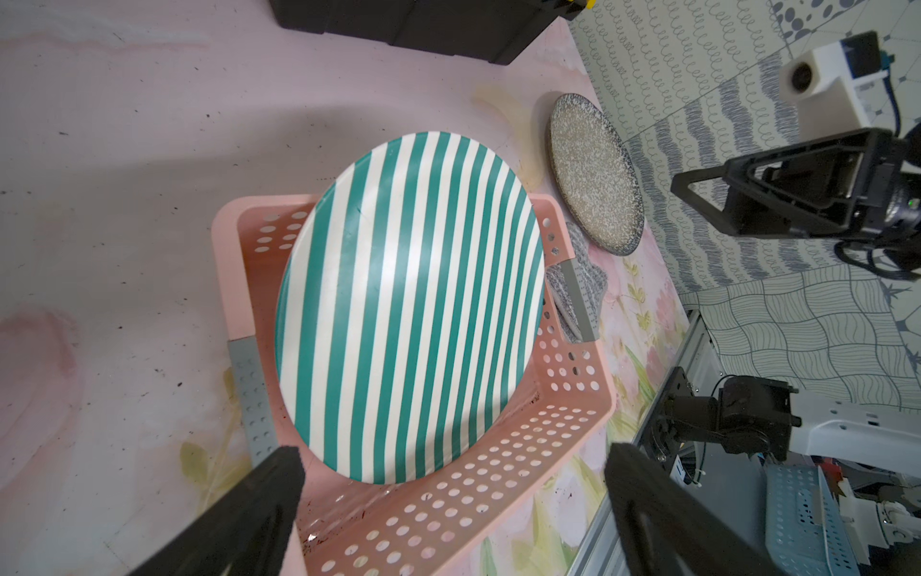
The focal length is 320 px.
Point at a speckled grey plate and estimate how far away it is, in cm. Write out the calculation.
Location: (590, 161)
Edges: (560, 97), (629, 254)
Size in pixels = √((629 − 560)² + (254 − 97)²) = 171 px
True size ≈ 26.7 cm
Distance = focal length × true size / size in pixels = 320 × 26.7 / 171 = 50.0 cm
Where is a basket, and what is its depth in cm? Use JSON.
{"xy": [398, 529], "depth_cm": 21.0}
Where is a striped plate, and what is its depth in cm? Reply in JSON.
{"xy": [407, 320], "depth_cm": 22.9}
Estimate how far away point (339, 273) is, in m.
0.190
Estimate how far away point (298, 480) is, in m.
0.093
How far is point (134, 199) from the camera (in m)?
0.199
